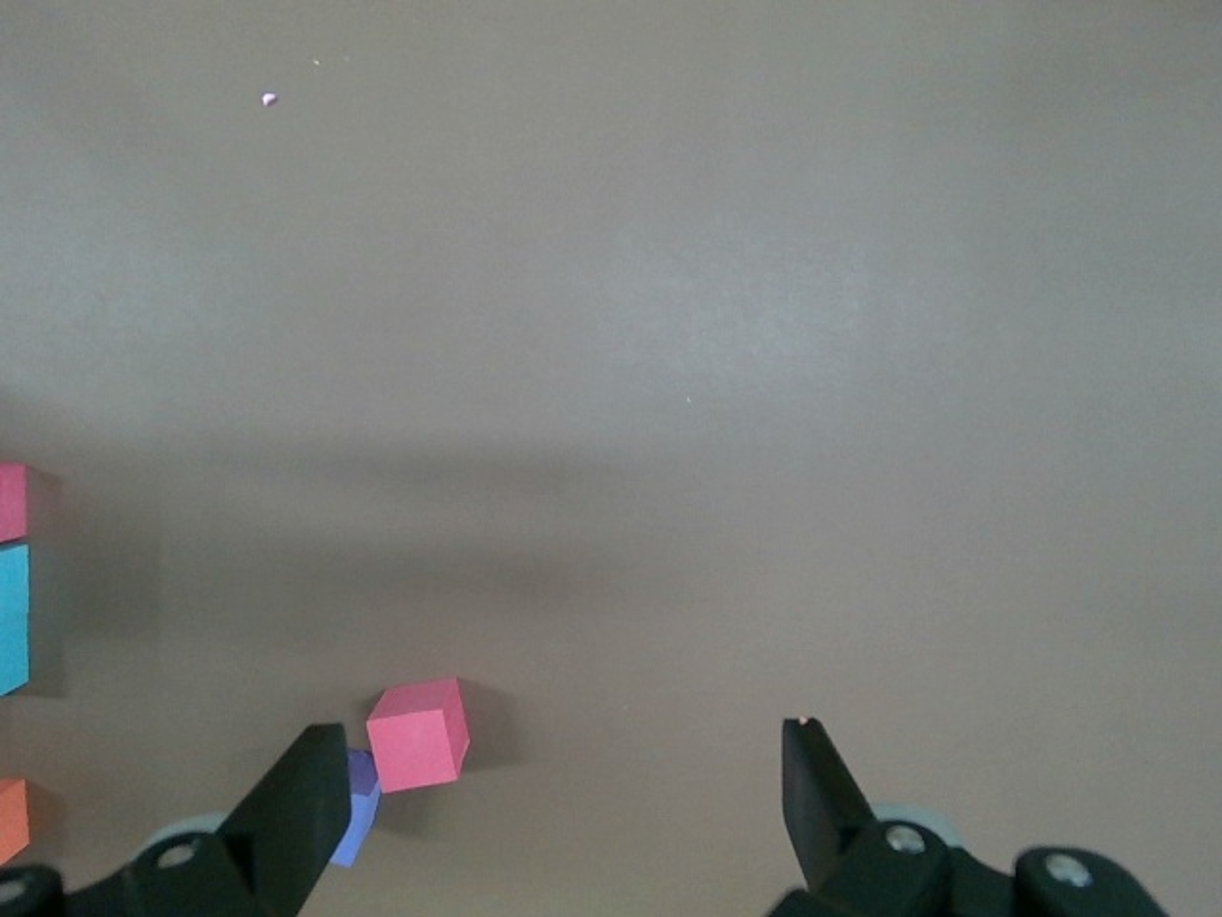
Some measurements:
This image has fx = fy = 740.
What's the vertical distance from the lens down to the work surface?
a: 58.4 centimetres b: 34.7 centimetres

a

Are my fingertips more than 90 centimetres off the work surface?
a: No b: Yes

a

